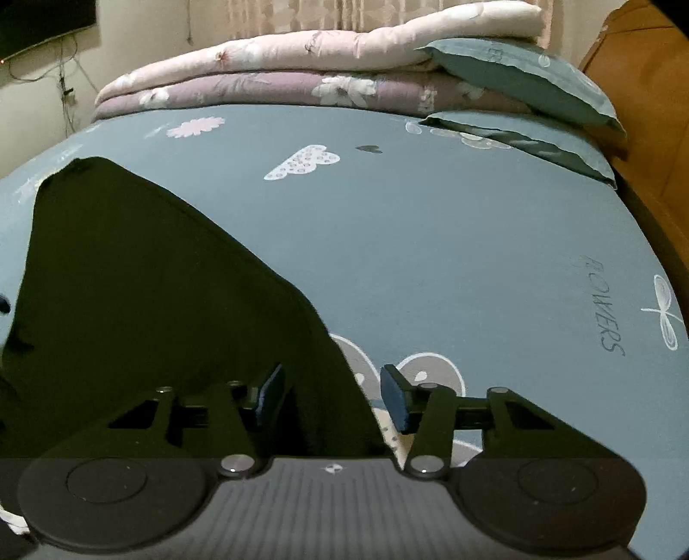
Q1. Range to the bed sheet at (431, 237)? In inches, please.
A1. around 11.3 in

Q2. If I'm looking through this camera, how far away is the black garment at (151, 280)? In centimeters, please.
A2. around 21.9 cm

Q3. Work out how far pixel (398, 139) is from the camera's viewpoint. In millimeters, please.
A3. around 487 mm

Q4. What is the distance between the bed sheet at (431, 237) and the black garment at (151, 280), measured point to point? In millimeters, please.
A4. around 246 mm

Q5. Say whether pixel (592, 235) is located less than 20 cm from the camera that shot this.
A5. no

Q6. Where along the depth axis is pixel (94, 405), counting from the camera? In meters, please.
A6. around 0.144 m

